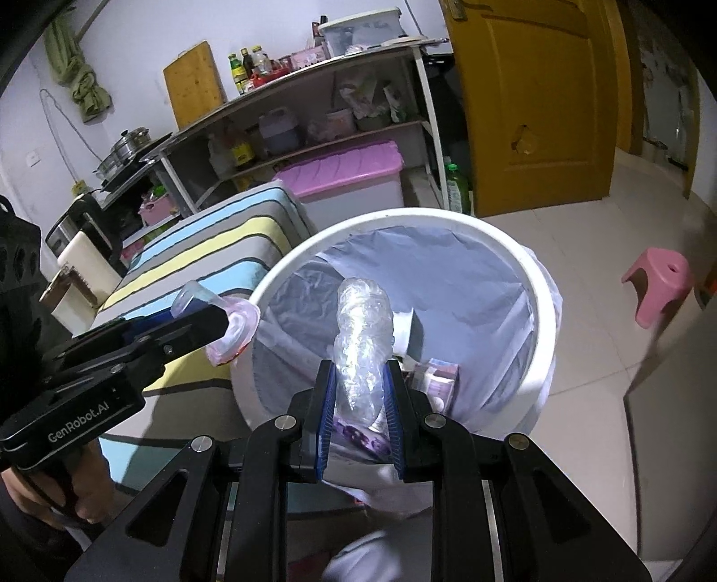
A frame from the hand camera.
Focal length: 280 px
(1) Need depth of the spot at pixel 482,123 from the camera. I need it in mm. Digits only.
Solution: 734
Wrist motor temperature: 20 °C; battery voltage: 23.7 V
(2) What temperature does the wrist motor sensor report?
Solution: The wrist motor temperature is 20 °C.
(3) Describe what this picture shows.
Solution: A black gripper holds a clear, crinkled plastic item over a lined white bin, beside a striped cloth in a room with shelves, a brown door and a pink stool.
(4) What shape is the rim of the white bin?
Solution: The rim of the bin is round.
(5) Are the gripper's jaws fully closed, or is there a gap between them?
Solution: The jaws are partly open, with a gap between them where a clear plastic item sits.
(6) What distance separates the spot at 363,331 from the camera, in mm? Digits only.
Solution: 125
